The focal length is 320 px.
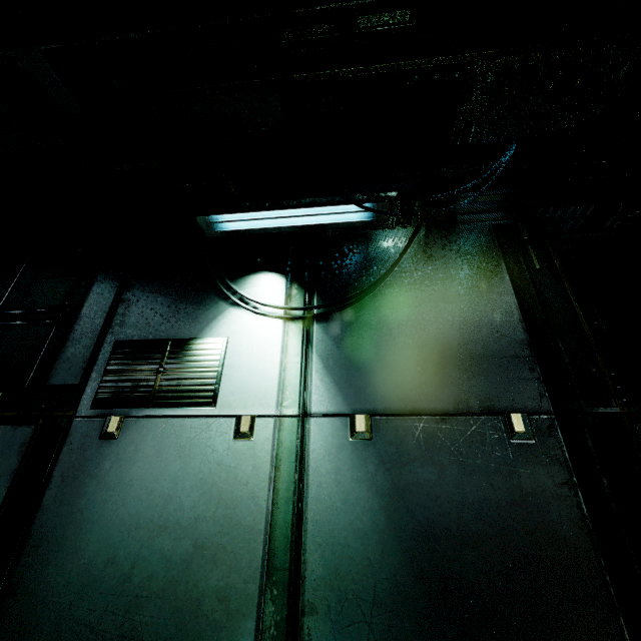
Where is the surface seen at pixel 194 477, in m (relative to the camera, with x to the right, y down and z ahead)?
(-0.83, 1.03, 2.11)

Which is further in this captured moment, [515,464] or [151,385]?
[151,385]

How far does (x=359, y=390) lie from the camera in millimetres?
2270

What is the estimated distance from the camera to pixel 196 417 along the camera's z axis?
2.31 m

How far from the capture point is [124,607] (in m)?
1.81

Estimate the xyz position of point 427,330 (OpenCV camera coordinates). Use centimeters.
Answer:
(81, 7, 244)

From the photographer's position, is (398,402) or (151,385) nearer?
(398,402)

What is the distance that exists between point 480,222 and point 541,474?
2040 mm

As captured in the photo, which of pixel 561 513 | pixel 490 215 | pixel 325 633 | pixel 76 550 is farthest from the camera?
pixel 490 215

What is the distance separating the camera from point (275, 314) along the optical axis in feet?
8.61

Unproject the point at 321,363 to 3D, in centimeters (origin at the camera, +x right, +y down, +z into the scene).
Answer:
(0, 32, 240)

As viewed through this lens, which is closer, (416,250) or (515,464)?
(515,464)

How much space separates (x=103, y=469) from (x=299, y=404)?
1.41 m

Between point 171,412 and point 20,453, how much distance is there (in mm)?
1124

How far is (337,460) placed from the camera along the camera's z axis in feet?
6.76

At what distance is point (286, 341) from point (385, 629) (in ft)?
5.83

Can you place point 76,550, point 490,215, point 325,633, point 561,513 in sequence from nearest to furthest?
point 325,633 → point 561,513 → point 76,550 → point 490,215

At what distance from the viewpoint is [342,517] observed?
190 centimetres

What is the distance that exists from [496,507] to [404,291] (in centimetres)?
156

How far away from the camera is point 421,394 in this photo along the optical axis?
7.23ft

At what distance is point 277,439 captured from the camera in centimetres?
217

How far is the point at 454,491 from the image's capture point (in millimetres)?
1903

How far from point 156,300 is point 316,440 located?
6.23 feet
